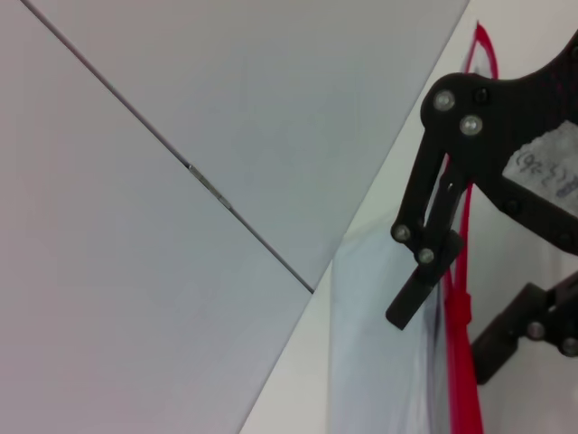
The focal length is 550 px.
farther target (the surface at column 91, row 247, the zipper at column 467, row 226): zipper at column 467, row 226
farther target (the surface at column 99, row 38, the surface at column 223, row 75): surface at column 223, row 75
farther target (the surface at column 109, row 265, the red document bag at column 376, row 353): red document bag at column 376, row 353
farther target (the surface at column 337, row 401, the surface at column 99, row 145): surface at column 337, row 401
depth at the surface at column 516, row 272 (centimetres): 38.1
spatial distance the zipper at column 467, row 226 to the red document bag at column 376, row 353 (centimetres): 12.1
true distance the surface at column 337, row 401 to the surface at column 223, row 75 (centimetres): 25.0
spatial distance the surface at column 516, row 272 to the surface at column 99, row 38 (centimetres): 31.0
